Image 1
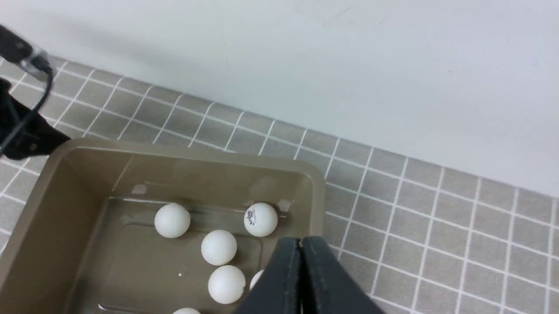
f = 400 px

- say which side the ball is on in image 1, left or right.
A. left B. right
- A
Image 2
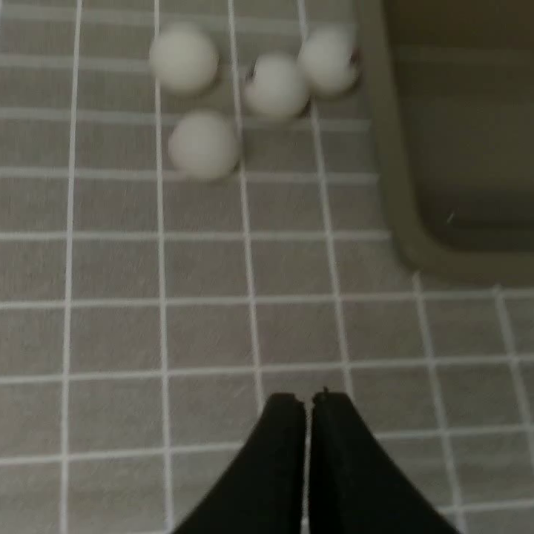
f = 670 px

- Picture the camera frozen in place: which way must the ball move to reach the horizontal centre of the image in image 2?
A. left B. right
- B
